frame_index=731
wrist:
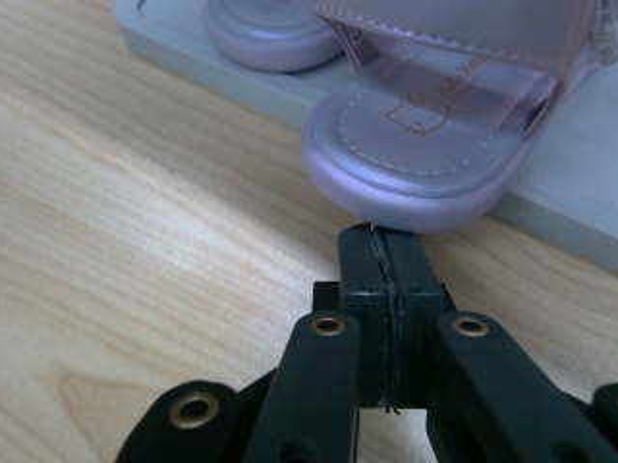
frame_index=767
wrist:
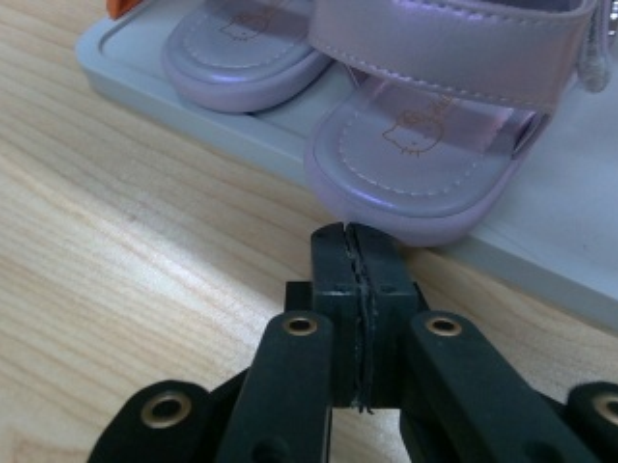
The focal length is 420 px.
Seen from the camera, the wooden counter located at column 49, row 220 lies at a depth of 13.8 cm.
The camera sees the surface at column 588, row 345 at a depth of 10.7 cm.
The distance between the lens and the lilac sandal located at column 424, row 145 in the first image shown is 8.8 cm.
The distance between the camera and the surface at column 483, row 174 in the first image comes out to 10.0 cm.
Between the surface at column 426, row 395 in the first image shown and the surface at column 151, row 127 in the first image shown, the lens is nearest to the surface at column 426, row 395 in the first image shown.
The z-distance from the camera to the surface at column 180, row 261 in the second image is 12.7 cm.
